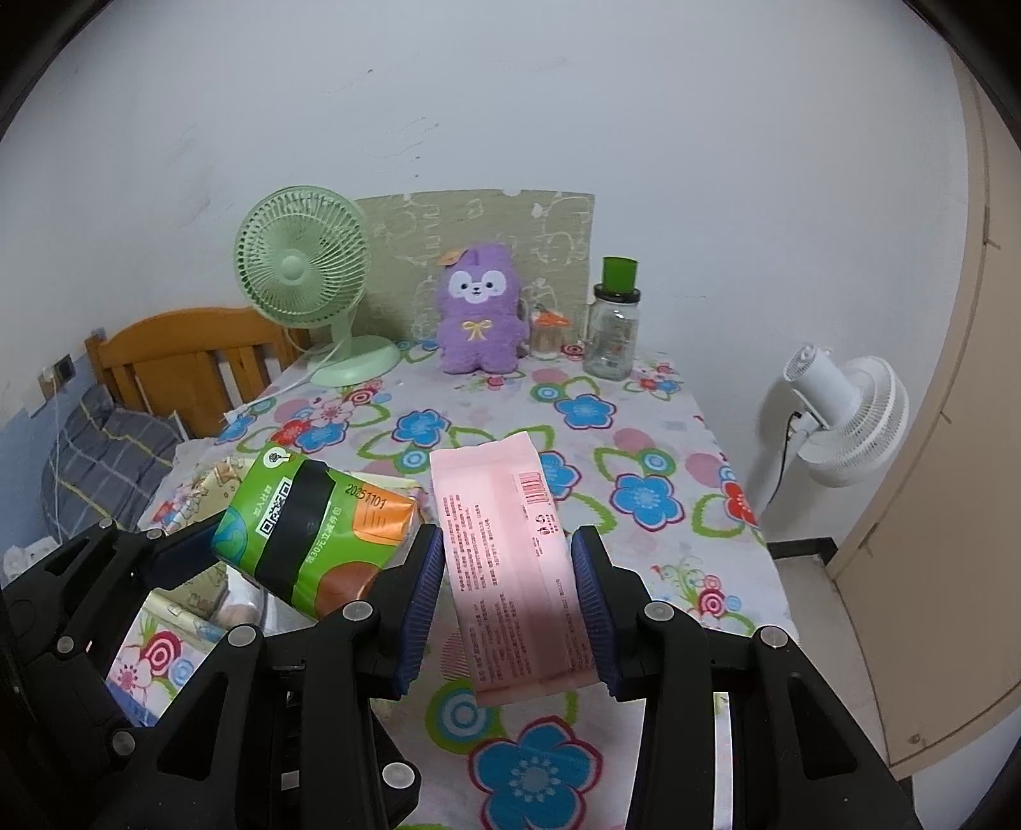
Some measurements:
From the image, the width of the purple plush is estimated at 12.4 cm.
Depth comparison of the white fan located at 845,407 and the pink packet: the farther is the white fan.
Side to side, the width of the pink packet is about 3.7 cm.
